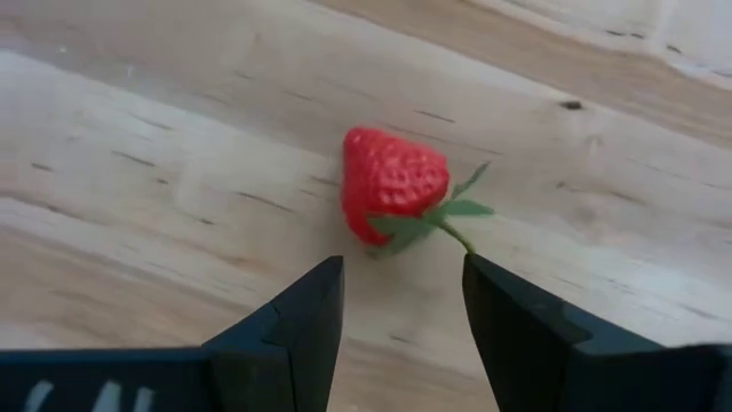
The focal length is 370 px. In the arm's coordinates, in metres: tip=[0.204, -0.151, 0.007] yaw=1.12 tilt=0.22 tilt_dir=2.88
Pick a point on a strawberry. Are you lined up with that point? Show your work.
Strawberry: at (395, 187)
Spot straight below the gripper: (405, 251)
Error right in the picture ≈ -0.004 m
Error up in the picture ≈ 0.025 m
Picture right, in the arm's axes = (cos(yaw), sin(yaw)) = (cos(1.12), sin(1.12)) = (0.436, 0.900)
Picture up, in the arm's axes = (-sin(yaw), cos(yaw)) = (-0.900, 0.436)
Move = error right × picture right + error up × picture up = -0.004 × (0.436, 0.900) + 0.025 × (-0.900, 0.436) = (-0.024, 0.007) m
Target = tip + move = (0.204, -0.151) + (-0.024, 0.007) = (0.180, -0.144) m
Distance to move = √((-0.024)² + 0.007²) = 0.025 m
Lined up (within 0.02 m)? 0.025 ≥ 0.02, so no
